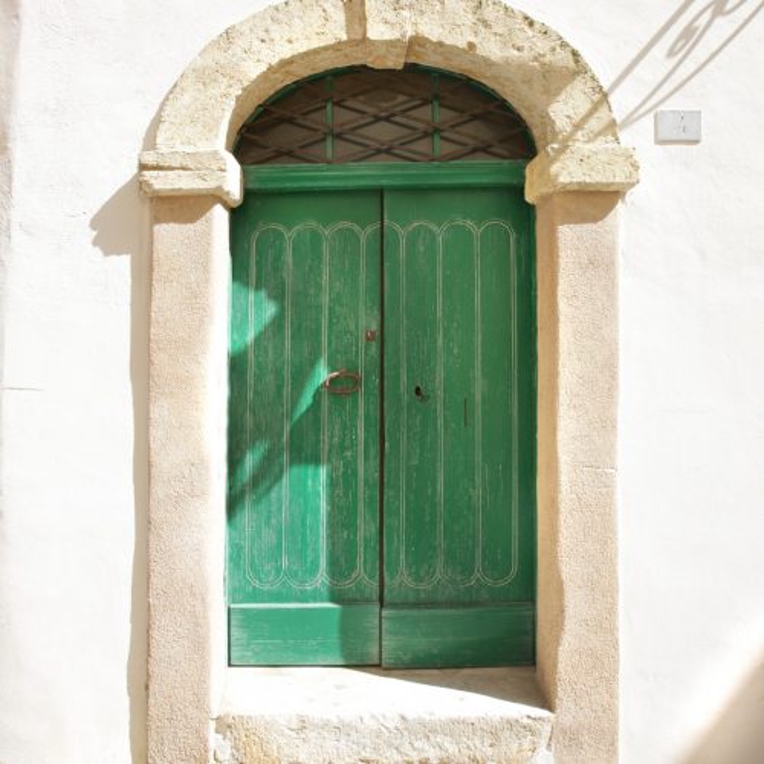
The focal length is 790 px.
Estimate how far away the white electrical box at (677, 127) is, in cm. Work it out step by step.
Endpoints: (654, 127), (701, 127)
Real size ~ 20.0 cm
Apparent size = 701 - 654 = 47 px
Depth = focal length * real size / apparent size = 790 * 20.0 / 47 = 336.2 cm
